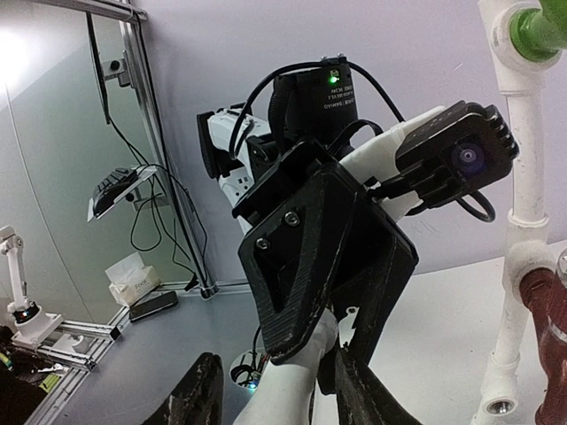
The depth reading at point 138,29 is 575 mm.
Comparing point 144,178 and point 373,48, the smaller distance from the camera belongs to point 373,48.
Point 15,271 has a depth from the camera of 692 mm.
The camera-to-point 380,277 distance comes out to 129 mm.
